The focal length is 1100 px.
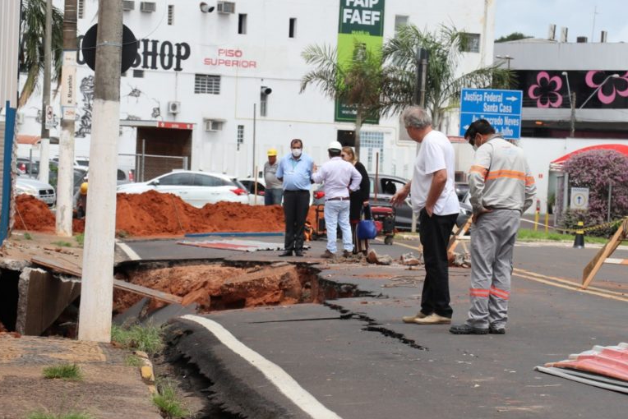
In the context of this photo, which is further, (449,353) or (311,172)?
(311,172)

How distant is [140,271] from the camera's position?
17188 mm

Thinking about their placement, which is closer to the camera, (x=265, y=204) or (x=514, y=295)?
(x=514, y=295)

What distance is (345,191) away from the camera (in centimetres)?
1846

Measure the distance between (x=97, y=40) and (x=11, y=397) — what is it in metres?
3.73

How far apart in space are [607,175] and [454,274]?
82.8 ft

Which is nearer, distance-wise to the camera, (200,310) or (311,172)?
(200,310)

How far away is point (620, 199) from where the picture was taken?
1561 inches

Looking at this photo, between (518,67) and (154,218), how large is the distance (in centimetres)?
5277

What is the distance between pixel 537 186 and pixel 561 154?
263 centimetres

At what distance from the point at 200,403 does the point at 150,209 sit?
69.2 ft

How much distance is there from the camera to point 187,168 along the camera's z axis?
4944cm

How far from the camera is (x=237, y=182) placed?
34826mm

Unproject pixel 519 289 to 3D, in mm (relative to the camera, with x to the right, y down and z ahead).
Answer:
(2695, 1049, 14477)

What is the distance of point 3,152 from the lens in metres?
17.5

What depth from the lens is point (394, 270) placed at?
53.0 ft

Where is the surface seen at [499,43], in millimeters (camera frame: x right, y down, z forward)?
(12892, -11525, 76904)

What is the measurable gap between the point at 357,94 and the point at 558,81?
37.2m

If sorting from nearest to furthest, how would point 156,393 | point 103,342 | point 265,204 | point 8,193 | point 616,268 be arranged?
point 156,393
point 103,342
point 8,193
point 616,268
point 265,204

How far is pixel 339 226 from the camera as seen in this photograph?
1986 centimetres

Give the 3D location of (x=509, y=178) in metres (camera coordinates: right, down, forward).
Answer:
(1.76, -0.28, 9.98)

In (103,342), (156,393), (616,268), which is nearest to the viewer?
(156,393)

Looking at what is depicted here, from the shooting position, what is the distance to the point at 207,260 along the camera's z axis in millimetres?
17775
